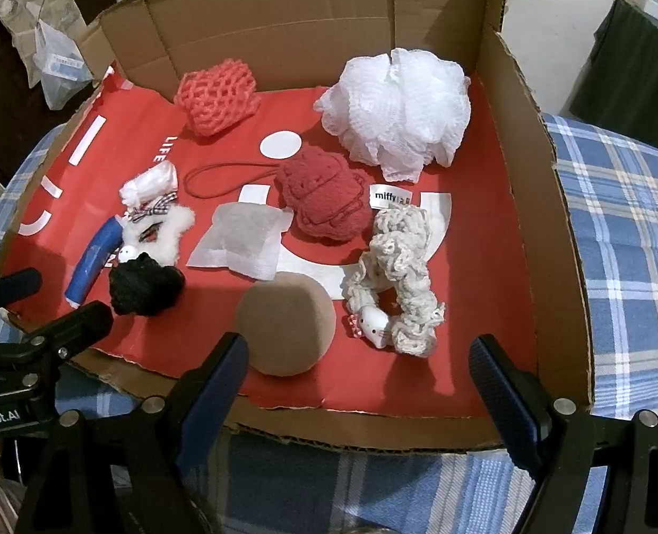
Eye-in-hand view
the surface at (x=241, y=434) depth:
14.6 cm
depth of the surface at (x=311, y=384):
15.1 cm
the surface at (x=226, y=287) camera distance:
18.2 cm
